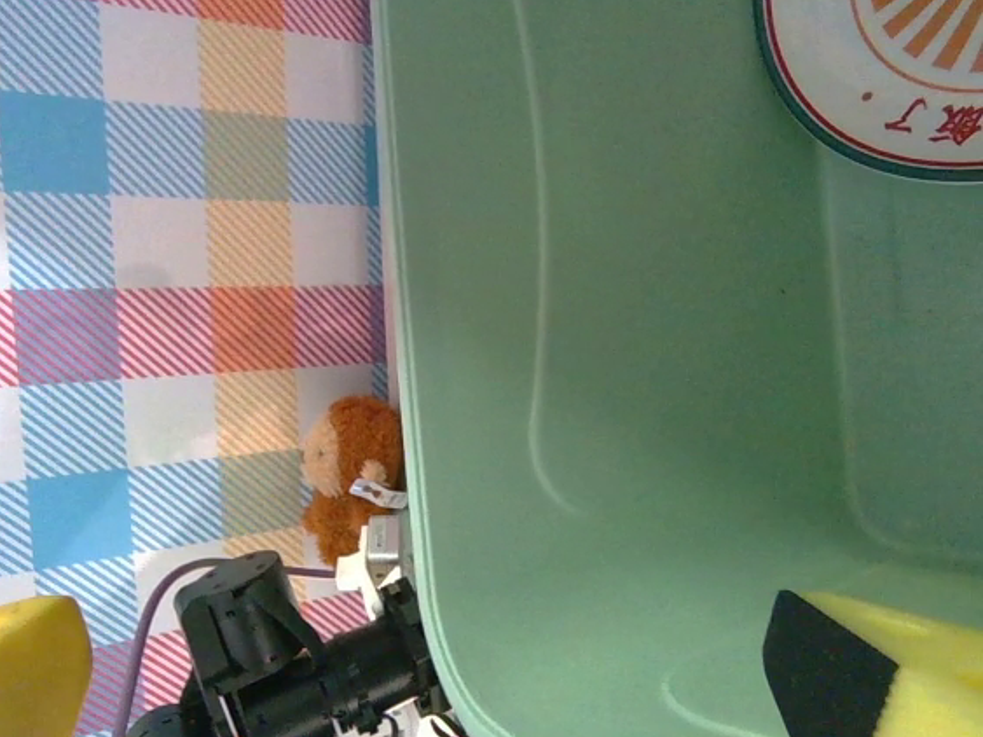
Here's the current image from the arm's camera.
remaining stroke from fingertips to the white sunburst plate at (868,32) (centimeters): 21.4
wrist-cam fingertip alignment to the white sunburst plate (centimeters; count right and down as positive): [+16.5, -7.4]
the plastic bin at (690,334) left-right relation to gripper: right
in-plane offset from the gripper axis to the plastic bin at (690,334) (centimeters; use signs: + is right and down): [+10.2, +3.0]
